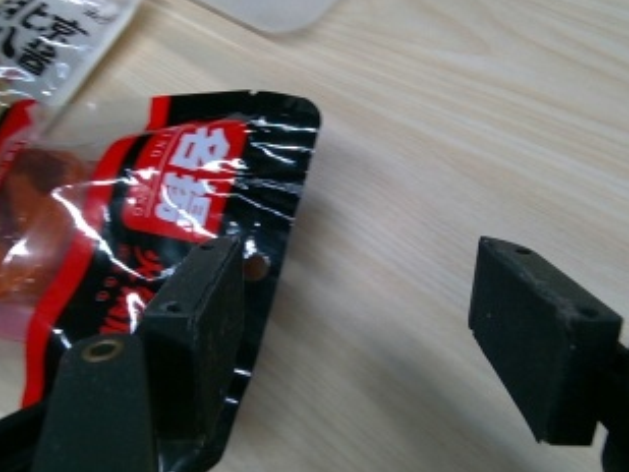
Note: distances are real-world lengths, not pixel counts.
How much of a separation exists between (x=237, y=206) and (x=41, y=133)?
0.398 feet

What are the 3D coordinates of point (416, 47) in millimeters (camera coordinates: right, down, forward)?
(44, -82, 191)

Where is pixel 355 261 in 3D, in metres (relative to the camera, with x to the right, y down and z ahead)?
(0.014, 0.009, 0.155)

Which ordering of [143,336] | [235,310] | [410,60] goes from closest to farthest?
[143,336], [235,310], [410,60]

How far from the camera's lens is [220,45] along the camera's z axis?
209mm

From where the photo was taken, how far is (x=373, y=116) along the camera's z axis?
0.18m

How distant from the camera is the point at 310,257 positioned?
6.20 inches

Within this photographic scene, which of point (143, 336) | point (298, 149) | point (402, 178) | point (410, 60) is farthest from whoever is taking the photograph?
point (410, 60)

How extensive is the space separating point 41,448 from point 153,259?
89 mm

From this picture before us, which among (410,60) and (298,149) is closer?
(298,149)

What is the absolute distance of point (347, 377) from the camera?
0.456 ft

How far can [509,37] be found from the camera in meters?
0.19

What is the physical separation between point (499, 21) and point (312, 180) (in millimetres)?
110

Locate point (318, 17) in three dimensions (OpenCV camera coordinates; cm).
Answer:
(0.2, -10.1, 20.3)

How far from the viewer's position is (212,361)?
74 mm

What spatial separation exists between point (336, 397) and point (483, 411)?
4.3 centimetres

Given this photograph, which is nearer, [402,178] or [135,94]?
[402,178]

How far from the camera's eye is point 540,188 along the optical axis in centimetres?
15.6

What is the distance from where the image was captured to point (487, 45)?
0.611ft

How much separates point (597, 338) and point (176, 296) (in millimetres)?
65

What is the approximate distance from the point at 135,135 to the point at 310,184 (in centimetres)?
6.5

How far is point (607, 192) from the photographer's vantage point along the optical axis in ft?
0.50

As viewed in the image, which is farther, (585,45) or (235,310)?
(585,45)
